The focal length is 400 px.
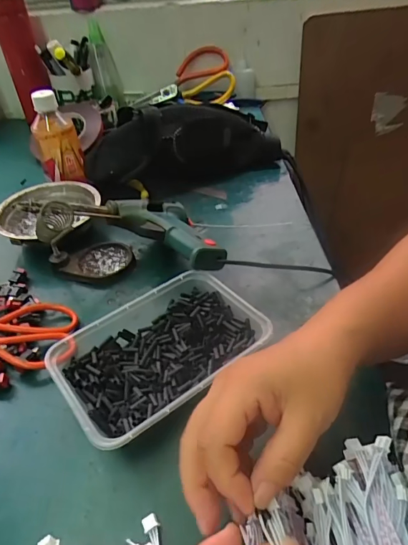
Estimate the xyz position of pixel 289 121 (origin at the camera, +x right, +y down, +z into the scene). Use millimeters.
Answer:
(173, -304, 816)

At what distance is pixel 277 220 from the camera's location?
50.8 cm

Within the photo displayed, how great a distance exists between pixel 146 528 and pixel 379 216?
0.870 meters

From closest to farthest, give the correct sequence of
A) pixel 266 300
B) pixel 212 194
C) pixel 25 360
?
pixel 25 360, pixel 266 300, pixel 212 194

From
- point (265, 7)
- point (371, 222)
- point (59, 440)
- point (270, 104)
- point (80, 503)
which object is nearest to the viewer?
point (80, 503)

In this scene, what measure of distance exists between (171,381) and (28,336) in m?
0.149

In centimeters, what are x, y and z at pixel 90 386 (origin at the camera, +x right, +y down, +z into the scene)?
(-9.0, 9.1, 32.2)

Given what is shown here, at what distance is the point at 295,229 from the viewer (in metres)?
0.500

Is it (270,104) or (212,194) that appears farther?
(270,104)

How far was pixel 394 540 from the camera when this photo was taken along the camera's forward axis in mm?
221

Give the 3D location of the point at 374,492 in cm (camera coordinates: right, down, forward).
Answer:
(9.9, 12.7, 23.3)

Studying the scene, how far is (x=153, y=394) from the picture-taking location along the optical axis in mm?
319

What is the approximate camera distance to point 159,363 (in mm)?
347

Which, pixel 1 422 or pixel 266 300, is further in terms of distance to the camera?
pixel 266 300

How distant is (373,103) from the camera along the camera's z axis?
77.6 cm

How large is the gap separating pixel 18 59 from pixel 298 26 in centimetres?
48.8

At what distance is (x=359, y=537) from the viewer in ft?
0.748

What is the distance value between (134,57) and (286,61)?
0.314 m

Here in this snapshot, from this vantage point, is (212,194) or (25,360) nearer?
(25,360)

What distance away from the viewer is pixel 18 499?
0.286m

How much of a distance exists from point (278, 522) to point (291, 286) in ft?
0.820

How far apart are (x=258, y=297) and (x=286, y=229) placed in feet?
0.406

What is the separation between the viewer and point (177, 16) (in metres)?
0.669
